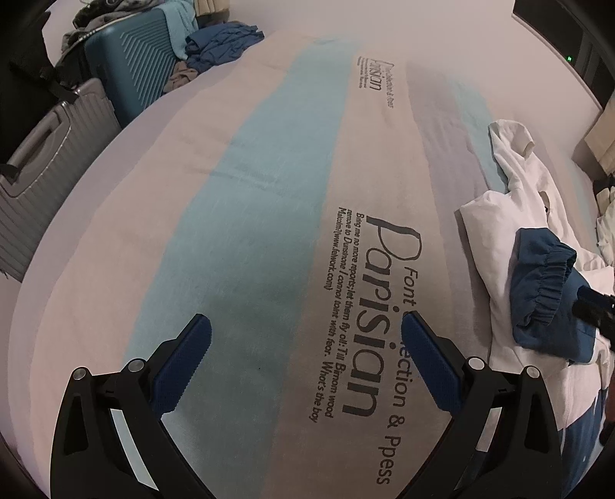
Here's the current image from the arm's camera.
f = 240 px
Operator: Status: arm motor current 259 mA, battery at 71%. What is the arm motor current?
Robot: The arm motor current is 259 mA.
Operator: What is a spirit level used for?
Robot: A spirit level is used to check whether a surface is perfectly horizontal or vertical.
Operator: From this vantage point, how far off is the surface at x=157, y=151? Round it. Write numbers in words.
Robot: twenty-eight centimetres
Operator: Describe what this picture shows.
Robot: A gripper is over a bed with a striped, printed cover, with white and blue clothing on the right and luggage with more clothes on the left.
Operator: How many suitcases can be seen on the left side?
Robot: Two suitcases.
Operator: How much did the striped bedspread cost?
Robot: I can't tell the bedspread's price from a photo.
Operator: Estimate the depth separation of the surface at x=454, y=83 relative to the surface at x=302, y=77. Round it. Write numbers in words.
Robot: eight centimetres
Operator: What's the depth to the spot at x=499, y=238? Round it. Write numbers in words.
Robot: twenty centimetres
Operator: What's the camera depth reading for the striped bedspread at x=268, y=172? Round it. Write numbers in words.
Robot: twenty-six centimetres
